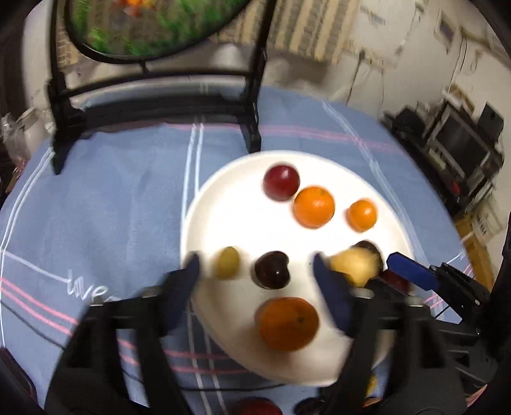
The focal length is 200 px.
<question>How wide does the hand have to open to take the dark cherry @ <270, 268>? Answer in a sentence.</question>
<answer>The breadth of the dark cherry @ <270, 268> is about 28 mm.</answer>
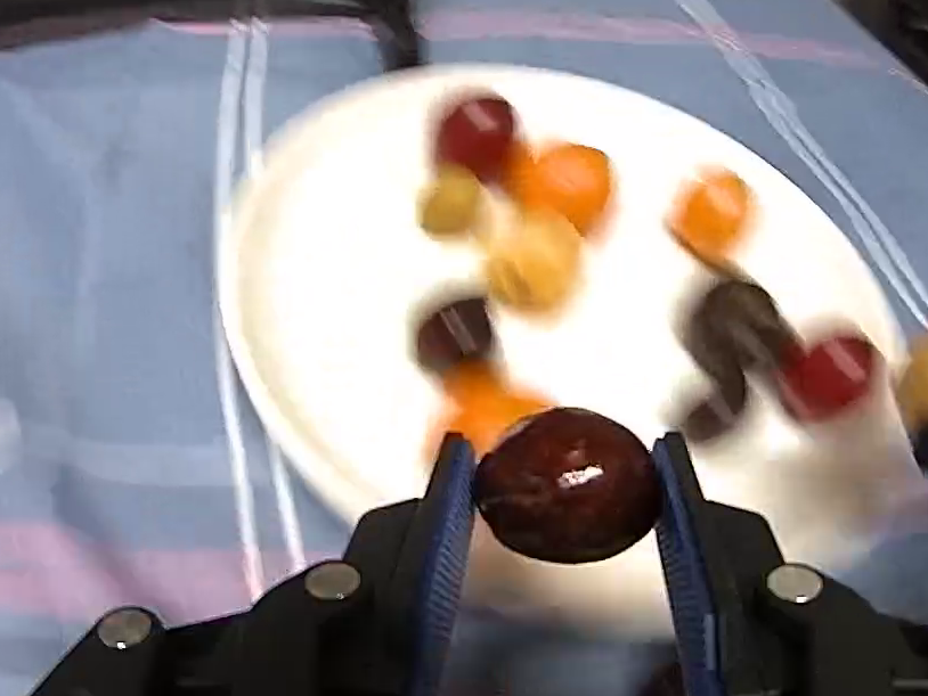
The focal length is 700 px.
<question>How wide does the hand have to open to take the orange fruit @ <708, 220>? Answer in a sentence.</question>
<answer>The breadth of the orange fruit @ <708, 220> is about 32 mm.</answer>
